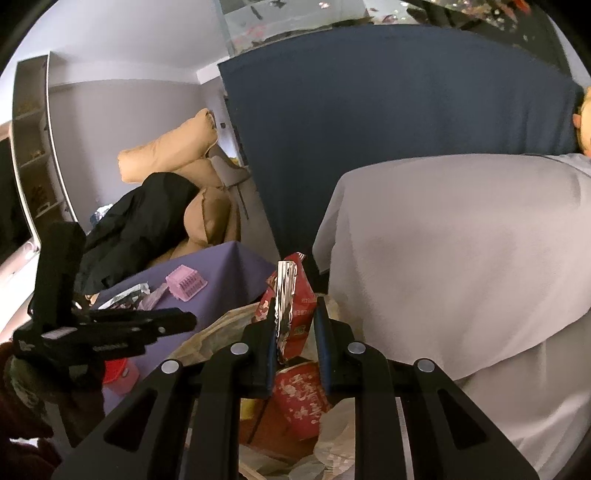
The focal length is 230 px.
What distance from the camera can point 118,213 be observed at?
77.4 cm

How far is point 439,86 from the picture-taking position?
259 mm

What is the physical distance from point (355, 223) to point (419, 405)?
0.148 m

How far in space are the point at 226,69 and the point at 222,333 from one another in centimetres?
44.0

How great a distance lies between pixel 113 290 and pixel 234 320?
524 millimetres

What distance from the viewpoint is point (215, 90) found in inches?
153.63

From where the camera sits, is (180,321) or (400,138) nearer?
(180,321)

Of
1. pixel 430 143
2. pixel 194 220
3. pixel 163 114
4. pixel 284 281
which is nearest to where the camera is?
pixel 284 281

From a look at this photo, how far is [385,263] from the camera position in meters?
0.154

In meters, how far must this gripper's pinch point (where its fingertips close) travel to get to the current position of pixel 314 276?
0.373

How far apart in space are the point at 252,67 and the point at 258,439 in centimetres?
54.2

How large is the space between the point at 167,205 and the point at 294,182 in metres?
0.600

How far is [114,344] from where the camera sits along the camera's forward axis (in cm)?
10.4

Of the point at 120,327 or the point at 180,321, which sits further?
the point at 180,321

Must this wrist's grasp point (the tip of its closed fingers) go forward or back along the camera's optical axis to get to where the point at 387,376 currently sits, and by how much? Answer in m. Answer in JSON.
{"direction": "back", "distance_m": 0.069}

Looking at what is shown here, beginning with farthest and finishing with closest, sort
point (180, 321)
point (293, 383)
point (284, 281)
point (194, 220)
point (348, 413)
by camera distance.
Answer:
point (194, 220) → point (293, 383) → point (180, 321) → point (348, 413) → point (284, 281)

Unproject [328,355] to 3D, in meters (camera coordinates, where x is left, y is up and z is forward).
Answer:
(-0.012, -0.038, 0.074)

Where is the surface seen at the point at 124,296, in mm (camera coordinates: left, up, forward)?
(398, -111, 411)

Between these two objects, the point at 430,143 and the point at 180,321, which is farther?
the point at 430,143

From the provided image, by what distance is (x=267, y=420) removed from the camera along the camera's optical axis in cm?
20.7

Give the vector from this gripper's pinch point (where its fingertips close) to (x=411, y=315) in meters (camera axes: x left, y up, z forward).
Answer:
(-0.084, -0.013, 0.019)

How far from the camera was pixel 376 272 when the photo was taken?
0.154 metres

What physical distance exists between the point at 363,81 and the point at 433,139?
0.510 ft

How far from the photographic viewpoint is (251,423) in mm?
207

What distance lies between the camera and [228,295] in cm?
42.1

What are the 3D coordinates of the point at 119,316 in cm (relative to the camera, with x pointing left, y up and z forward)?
(17.8, -6.8, 17.2)

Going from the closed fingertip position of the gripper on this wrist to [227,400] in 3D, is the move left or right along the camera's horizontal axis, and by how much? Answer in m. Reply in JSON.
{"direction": "left", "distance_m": 0.020}
